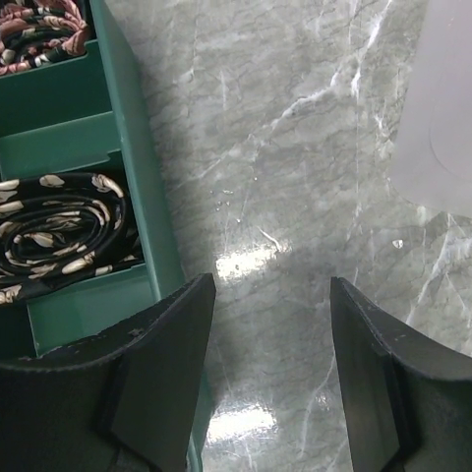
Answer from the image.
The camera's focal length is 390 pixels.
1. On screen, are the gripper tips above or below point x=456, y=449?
Above.
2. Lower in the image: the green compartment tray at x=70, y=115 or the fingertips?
The fingertips.
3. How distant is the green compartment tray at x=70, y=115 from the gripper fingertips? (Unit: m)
0.211 m.
